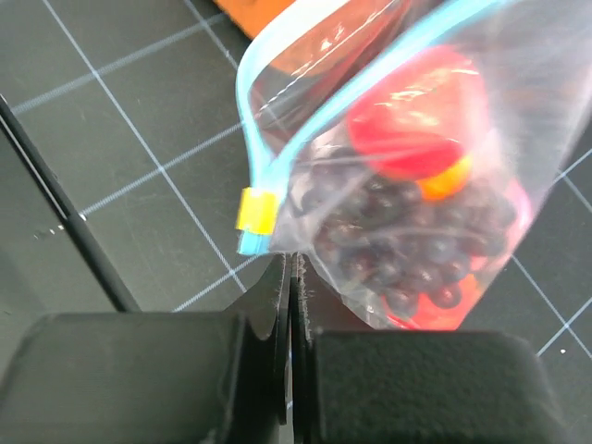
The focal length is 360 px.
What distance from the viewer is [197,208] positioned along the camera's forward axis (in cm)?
29.7

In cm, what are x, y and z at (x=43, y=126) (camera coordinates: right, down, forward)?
(-20.7, -7.8, 29.2)

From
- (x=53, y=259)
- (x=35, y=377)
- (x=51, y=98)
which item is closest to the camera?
(x=35, y=377)

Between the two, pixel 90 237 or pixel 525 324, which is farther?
pixel 525 324

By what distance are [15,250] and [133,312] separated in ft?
0.319

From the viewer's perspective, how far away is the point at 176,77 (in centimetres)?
32.1

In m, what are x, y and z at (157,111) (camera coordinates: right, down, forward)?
(-0.121, -0.095, 0.311)

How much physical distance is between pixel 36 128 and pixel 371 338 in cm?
34.7

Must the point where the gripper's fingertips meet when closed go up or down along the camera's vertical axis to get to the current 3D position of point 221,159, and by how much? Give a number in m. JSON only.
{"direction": "up", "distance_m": 0.071}

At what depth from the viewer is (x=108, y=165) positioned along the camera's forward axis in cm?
29.3

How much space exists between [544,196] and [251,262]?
0.959ft

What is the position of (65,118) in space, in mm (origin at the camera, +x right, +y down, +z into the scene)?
(-192, -85, 296)

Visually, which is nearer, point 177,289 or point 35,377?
point 35,377

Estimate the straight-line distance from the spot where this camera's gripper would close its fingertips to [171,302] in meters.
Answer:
0.164

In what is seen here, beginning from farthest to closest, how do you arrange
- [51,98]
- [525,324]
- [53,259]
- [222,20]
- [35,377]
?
1. [222,20]
2. [525,324]
3. [51,98]
4. [53,259]
5. [35,377]

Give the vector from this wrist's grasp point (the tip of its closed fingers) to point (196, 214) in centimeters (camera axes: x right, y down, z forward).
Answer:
(-8.0, -2.4, 14.6)

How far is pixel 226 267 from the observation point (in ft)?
0.950

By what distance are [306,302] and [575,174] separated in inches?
15.78

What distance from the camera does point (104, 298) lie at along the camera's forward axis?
0.268m

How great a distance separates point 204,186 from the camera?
0.302 metres

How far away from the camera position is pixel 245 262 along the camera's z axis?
0.293 metres

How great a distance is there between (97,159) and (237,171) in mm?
113

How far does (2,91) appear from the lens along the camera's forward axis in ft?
0.961

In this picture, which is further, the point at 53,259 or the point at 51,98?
the point at 51,98

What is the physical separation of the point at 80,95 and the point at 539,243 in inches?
17.14

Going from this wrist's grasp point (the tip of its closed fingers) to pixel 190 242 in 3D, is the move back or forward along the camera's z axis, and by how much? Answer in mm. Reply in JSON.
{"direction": "forward", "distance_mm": 140}

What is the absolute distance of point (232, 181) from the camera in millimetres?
307
